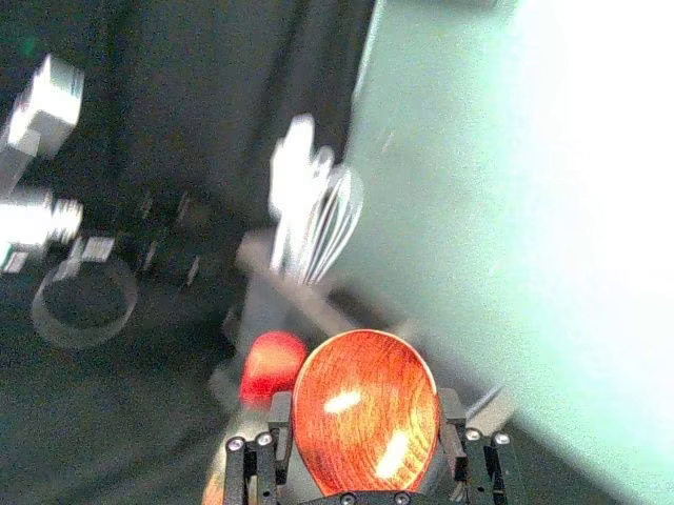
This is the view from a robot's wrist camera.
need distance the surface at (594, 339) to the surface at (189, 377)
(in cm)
66.4 cm
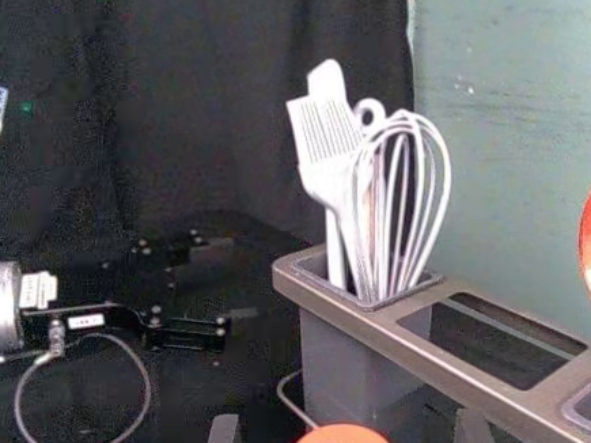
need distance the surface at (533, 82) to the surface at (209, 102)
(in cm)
46.4 cm
